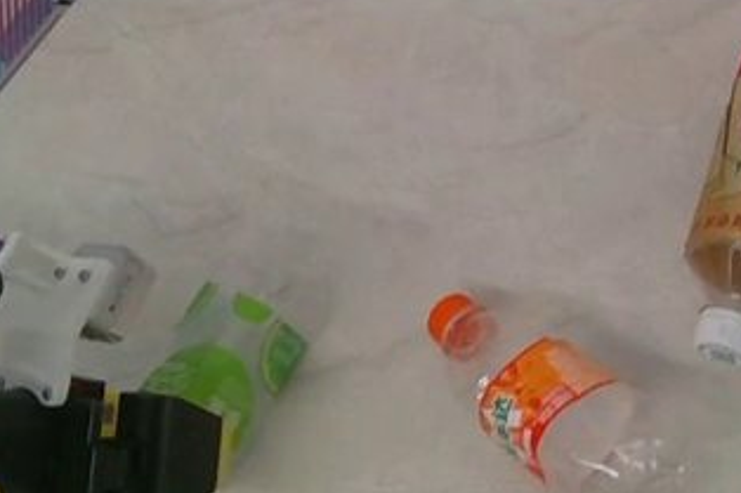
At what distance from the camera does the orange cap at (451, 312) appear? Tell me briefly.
19.1 inches.
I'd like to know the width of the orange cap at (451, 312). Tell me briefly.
The orange cap at (451, 312): about 1.3 inches.
